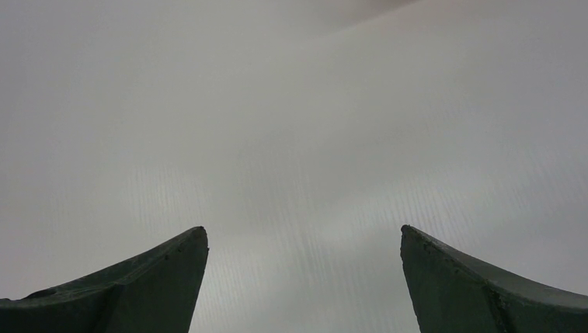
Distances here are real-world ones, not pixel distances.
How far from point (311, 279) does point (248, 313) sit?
0.059 meters

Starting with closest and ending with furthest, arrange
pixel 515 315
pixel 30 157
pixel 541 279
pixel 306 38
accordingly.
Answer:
pixel 515 315 → pixel 541 279 → pixel 306 38 → pixel 30 157

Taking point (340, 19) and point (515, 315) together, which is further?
point (340, 19)

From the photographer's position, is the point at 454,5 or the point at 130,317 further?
the point at 454,5

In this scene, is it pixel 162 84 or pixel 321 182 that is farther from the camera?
pixel 162 84

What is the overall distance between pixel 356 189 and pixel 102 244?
240 mm

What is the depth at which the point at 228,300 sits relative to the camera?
0.277m

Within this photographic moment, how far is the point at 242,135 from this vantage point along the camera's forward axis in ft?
1.009

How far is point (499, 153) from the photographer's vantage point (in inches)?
9.93

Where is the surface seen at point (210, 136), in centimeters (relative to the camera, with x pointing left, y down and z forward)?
(7.7, -2.8, 31.6)

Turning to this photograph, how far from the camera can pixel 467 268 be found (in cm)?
8.9

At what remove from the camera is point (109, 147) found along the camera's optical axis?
0.339 metres

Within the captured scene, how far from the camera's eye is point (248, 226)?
28.8 centimetres

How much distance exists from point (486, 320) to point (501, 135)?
0.223 metres

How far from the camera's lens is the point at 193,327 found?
11.00 inches

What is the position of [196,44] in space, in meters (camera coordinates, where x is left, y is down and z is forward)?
(0.096, -0.121, 0.341)

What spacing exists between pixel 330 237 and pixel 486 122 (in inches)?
6.03

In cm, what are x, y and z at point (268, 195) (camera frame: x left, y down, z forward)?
(2.2, 2.5, 28.9)

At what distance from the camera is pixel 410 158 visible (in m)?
0.268

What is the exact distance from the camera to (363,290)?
0.833 ft

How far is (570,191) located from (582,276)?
0.060 metres

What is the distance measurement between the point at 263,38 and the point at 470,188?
0.226 m

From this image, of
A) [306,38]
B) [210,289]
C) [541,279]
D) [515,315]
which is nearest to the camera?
[515,315]
